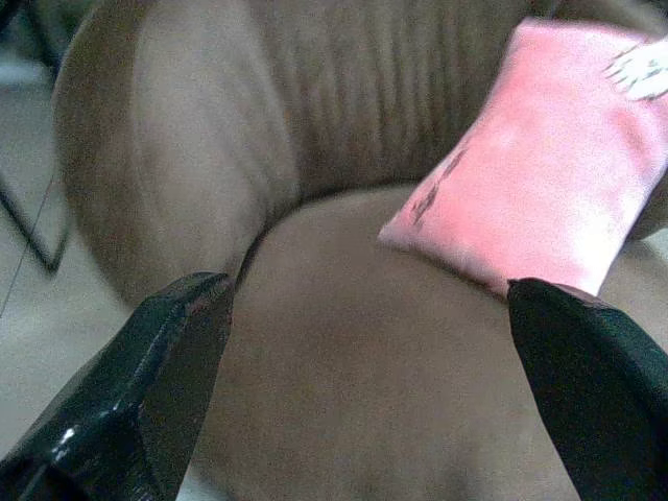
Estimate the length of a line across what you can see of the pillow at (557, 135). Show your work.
Actual span ≈ 37.9 cm
Edges: (478, 281), (617, 29)
Span in the image = √((617 - 478)² + (281 - 29)²) = 288 px
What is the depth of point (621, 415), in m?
0.065
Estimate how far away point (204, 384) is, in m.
0.085
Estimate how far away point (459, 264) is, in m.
0.544
